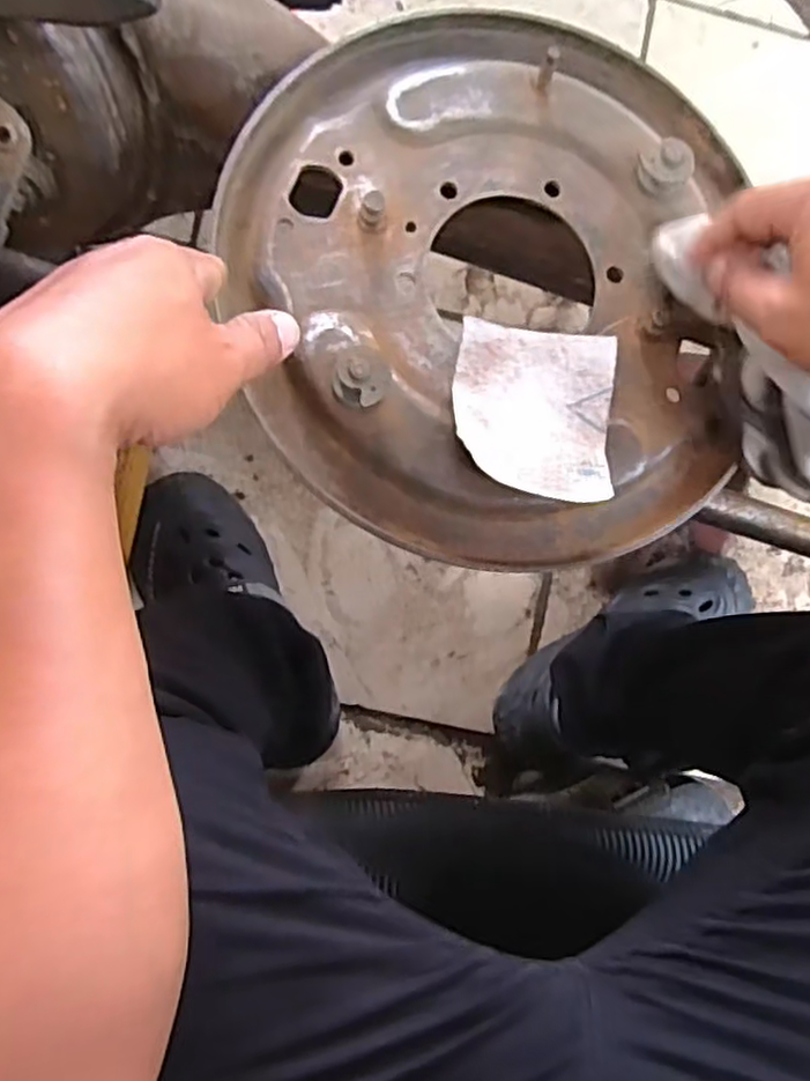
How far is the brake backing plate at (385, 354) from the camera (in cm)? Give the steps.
Opposite edges: (479, 12), (479, 571)
True size ≈ 28.9 cm
Apparent size = 571 - 12 = 559 px
Focal length ≈ 780 px
Distance = focal length × true size / apparent size = 780 × 28.9 / 559 = 40.3 cm
